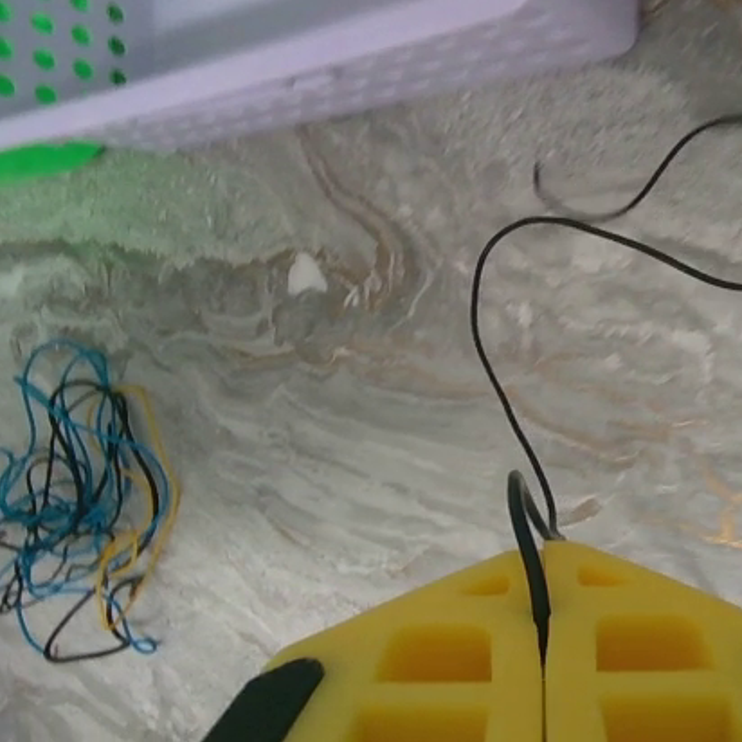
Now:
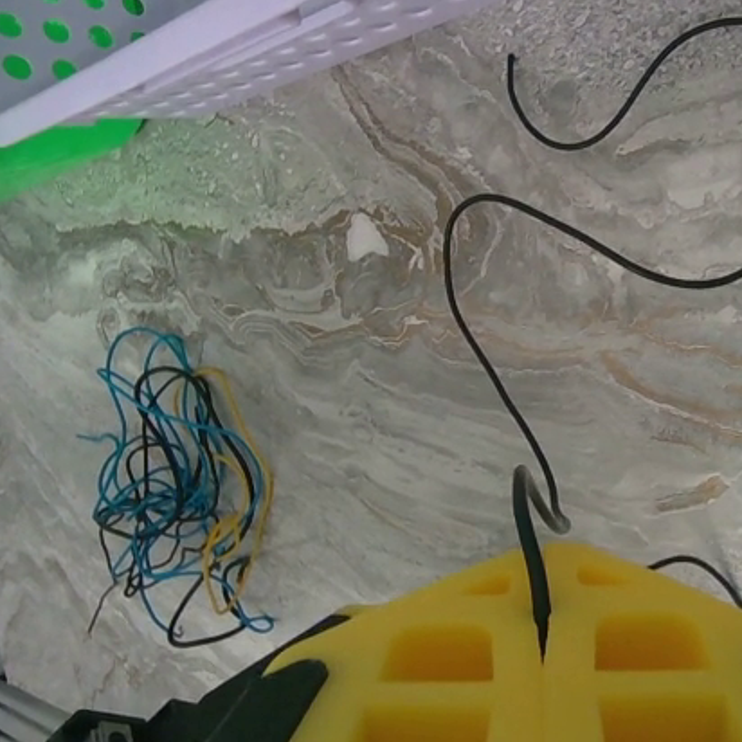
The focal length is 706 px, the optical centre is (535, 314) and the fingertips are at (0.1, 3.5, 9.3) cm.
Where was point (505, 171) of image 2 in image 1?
[439, 229]
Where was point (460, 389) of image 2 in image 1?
[378, 415]
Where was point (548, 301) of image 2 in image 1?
[465, 341]
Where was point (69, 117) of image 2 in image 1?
[51, 136]
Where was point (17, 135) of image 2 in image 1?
out of view
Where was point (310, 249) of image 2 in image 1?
[252, 280]
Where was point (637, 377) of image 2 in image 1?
[535, 409]
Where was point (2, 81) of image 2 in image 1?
out of view
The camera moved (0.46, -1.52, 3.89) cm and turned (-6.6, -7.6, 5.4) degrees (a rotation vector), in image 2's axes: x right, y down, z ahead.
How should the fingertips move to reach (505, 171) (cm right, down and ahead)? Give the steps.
Same point in image 1: (439, 229)
Lens distortion: small
Corrected for the turn = (439, 229) rotated by (6.6, 7.6, -5.4) degrees = (521, 151)
Parallax in y = 151 − 171 = -20 px
Pixels from centre = 151 − 314 = -163 px
Depth = (focal length × move down − pixels from centre × move ahead) / parallax = (706 × (-1.52) − (-163) × 3.89) / (-20) = (-1073.12 − (-634.07)) / (-20) = -439.05 / (-20) = 22.0 cm
Right of the camera = (x − centre x) × depth / focal length = (505 − 535) × 22.0 / 706 = -0.9 cm
Down from the camera = (y − centre y) × depth / focal length = (171 − 314) × 22.0 / 706 = -4.5 cm
From the fingertips = (right, down, depth) − fingertips = (-0.9, -4.5, 22.0) − (0.1, 3.5, 9.3) = (-1.0, -8.0, 12.7) cm
Between the fingers? no
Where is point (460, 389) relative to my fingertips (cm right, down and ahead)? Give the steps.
Same point in image 1: (378, 415)
Lens distortion: small
Corrected for the turn = (378, 415) rotated by (6.6, 7.6, -5.4) degrees = (481, 341)
Parallax in y = 341 − 389 = -48 px
Pixels from centre = 341 − 314 = 27 px
Depth = (focal length × move down − pixels from centre × move ahead) / parallax = (706 × (-1.52) − 27 × 3.89) / (-48) = (-1073.12 − 105.03) / (-48) = -1178.15 / (-48) = 24.5 cm
Right of the camera = (x − centre x) × depth / focal length = (460 − 535) × 24.5 / 706 = -2.6 cm
Down from the camera = (y − centre y) × depth / focal length = (389 − 314) × 24.5 / 706 = 2.6 cm
From the fingertips = (right, down, depth) − fingertips = (-2.6, 2.6, 24.5) − (0.1, 3.5, 9.3) = (-2.7, -0.9, 15.2) cm
Between the fingers? no
